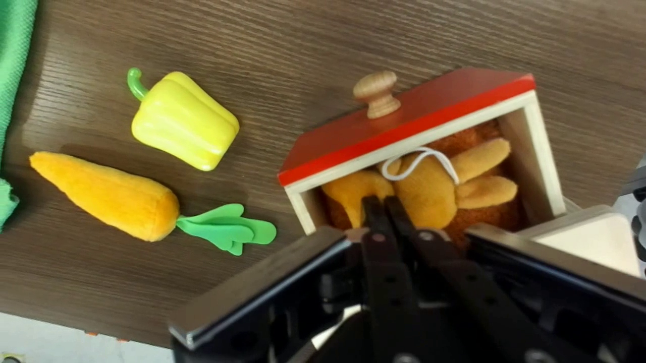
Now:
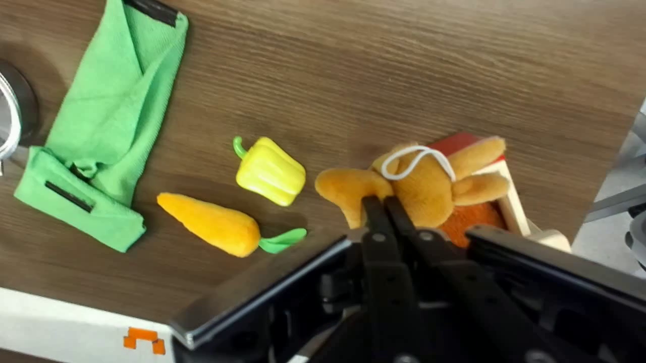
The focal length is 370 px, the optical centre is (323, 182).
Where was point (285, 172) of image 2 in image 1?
[208, 123]
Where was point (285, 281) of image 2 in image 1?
on the gripper
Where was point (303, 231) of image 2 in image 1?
[238, 207]
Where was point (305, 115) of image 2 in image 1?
[236, 41]
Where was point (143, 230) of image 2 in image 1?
[13, 203]
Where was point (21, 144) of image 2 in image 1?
out of view
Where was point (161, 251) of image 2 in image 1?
[52, 233]
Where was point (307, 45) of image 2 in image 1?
out of view
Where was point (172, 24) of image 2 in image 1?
out of view
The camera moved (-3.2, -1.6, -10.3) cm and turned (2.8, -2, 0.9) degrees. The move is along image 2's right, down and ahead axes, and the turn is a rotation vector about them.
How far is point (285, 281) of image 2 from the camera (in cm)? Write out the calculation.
Same point in image 1: it moves with the camera, so can't triangulate
Depth ≈ 10.1 cm
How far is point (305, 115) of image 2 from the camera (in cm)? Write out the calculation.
Same point in image 1: (236, 41)
Lens distortion: small
With the camera's turn undone = (236, 41) rotated by (-2.8, 2, -0.9) degrees = (249, 64)
Shift in x = 249 - 305 = -56 px
Pixels from centre = 249 - 323 = -74 px
Depth = (focal length * move right - pixels from centre * move ahead) / shift = (370 * (-3.2) - (-74) * (-10.3)) / (-56) = (-1184 - 762.2) / (-56) = -1946.2 / (-56) = 34.8 cm
